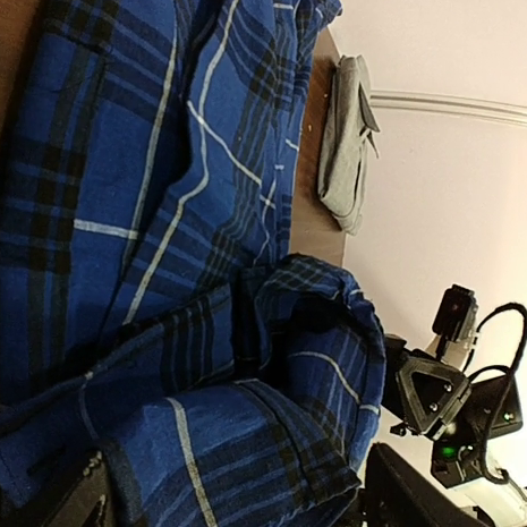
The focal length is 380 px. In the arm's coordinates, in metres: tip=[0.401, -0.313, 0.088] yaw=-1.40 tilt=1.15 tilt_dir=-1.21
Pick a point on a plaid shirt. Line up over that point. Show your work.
Plaid shirt: at (141, 245)
Where the gripper would land: (166, 439)
Error right in the image ≈ 0.041 m, after correcting for the viewing angle (in raw pixels, the point is left of the landing spot)
Error up in the image ≈ 0.048 m
Image right, in the arm's axes = (cos(yaw), sin(yaw)) = (cos(-1.40), sin(-1.40)) = (0.170, -0.985)
Image up, in the arm's axes = (-sin(yaw), cos(yaw)) = (0.985, 0.170)
Move = error right · image right + error up · image up = 0.041 · (0.170, -0.985) + 0.048 · (0.985, 0.170) = (0.054, -0.032) m
Target = tip + move = (0.401, -0.313) + (0.054, -0.032) = (0.455, -0.345) m
Distance to move = √(0.054² + (-0.032)²) = 0.063 m
Lined up already (within 0.02 m)? 0.063 ≥ 0.02, so no
